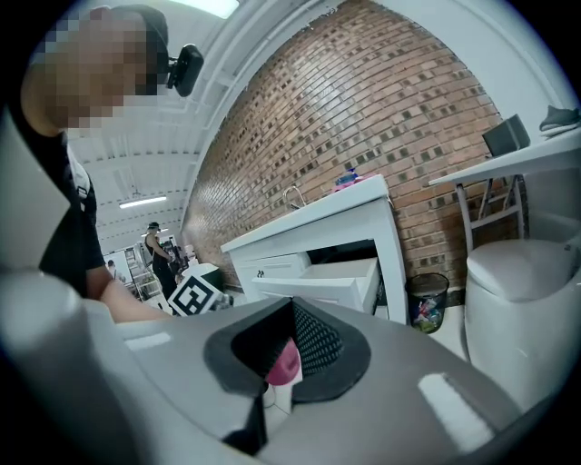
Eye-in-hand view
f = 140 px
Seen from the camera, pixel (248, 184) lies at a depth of 54.8 inches.
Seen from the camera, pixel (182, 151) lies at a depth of 87.0 inches.
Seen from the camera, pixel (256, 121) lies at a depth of 44.1 inches.
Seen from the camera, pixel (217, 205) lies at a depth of 79.7 inches.
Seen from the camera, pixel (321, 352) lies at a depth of 2.5 inches.
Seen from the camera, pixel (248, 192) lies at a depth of 55.7 inches.
